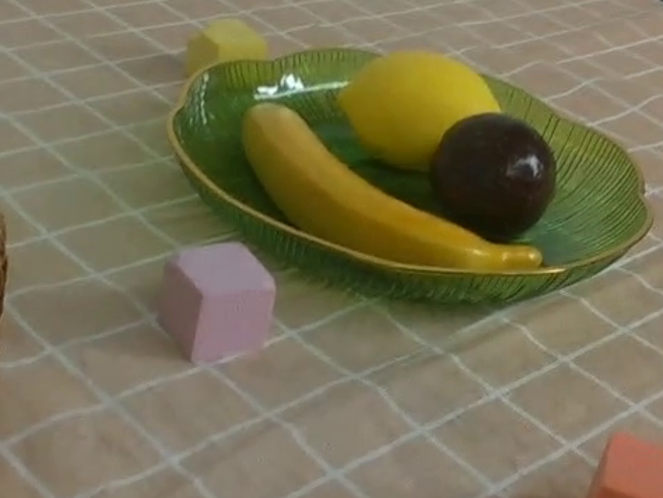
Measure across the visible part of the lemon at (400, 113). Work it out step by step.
Physical span: about 6.9 cm
Edges: (361, 145), (461, 64)
Span in the image = sqrt((461 - 361)^2 + (145 - 64)^2) = 129 px
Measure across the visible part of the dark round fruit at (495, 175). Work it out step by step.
Physical span: about 6.0 cm
Edges: (439, 147), (550, 202)
Span in the image = sqrt((550 - 439)^2 + (202 - 147)^2) = 124 px
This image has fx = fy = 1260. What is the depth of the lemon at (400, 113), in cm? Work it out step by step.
Depth = focal length * physical span / span in the image = 1260 * 6.9 / 129 = 67.4 cm
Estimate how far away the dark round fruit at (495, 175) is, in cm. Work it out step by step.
Depth = focal length * physical span / span in the image = 1260 * 6.0 / 124 = 61.0 cm
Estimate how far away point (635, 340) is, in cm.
60.2
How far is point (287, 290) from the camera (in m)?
0.595
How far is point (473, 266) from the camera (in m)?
0.581
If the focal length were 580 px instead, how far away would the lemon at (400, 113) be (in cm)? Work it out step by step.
Depth = focal length * physical span / span in the image = 580 * 6.9 / 129 = 31.0 cm
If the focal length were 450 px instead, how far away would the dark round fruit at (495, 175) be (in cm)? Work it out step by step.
Depth = focal length * physical span / span in the image = 450 * 6.0 / 124 = 21.8 cm
